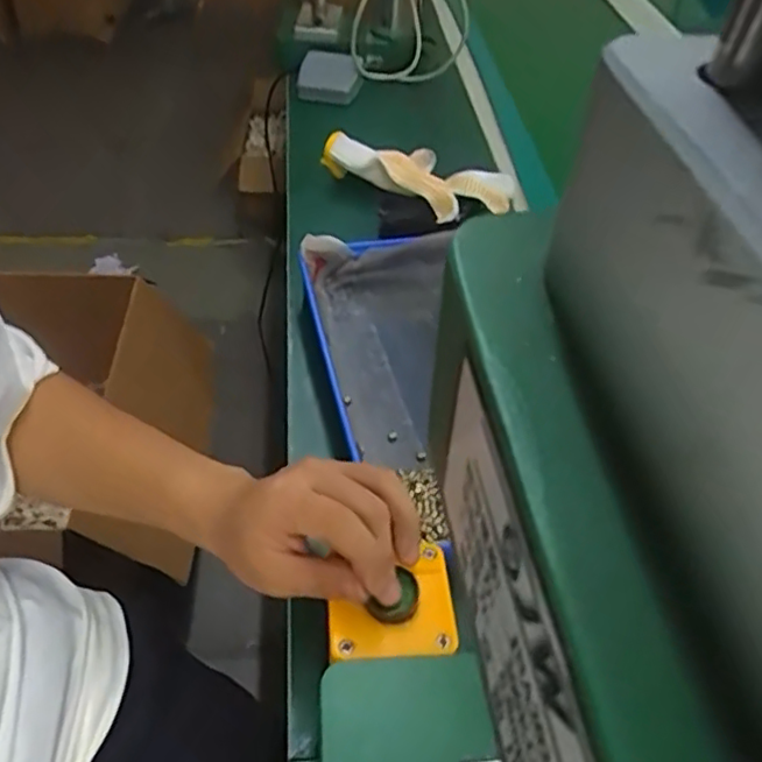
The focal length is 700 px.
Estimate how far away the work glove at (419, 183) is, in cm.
75.6
